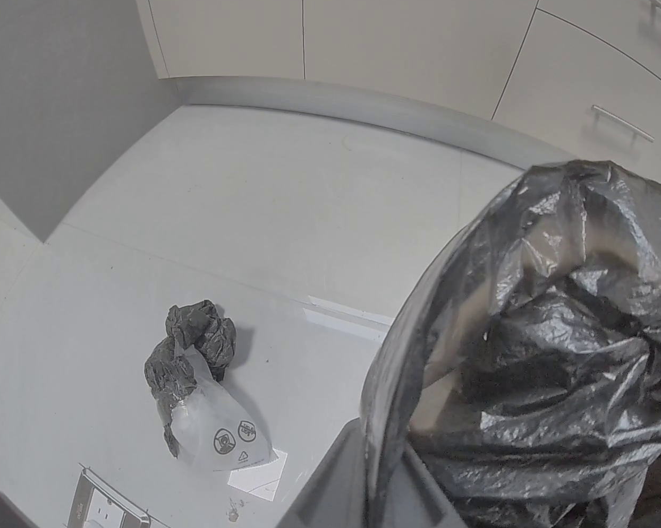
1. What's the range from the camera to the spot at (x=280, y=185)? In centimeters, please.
The spot at (x=280, y=185) sits about 48.7 centimeters away.
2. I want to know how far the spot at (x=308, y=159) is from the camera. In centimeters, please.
It's 53.0 centimeters away.
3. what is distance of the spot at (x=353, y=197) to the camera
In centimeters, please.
Around 46.9 centimeters.
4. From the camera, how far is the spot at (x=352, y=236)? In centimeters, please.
It's roughly 42.1 centimeters from the lens.
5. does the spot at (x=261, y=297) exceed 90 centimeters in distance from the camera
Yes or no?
no
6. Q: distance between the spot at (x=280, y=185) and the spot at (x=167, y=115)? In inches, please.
approx 19.3 inches
